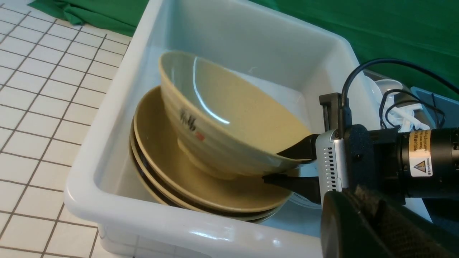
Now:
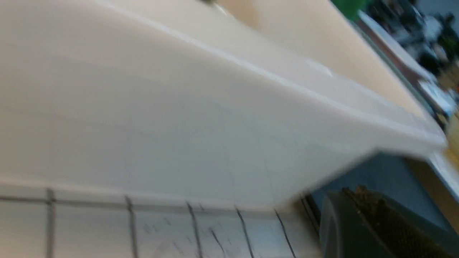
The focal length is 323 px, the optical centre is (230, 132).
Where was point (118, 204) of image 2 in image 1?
out of view
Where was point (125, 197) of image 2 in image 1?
out of view
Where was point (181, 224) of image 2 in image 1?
out of view
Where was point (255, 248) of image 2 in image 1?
out of view
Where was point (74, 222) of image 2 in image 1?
out of view
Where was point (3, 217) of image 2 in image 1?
out of view
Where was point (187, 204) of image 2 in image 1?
out of view
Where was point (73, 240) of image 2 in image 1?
out of view
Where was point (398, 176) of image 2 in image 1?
out of view
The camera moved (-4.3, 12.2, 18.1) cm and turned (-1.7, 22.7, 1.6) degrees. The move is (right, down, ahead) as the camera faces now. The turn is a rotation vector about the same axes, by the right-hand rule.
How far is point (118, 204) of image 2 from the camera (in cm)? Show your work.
Match in image 1: out of view, so can't triangulate
Depth ~ 22.7 cm
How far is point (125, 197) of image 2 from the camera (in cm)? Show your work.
Match in image 1: out of view, so can't triangulate
Depth ~ 23.3 cm
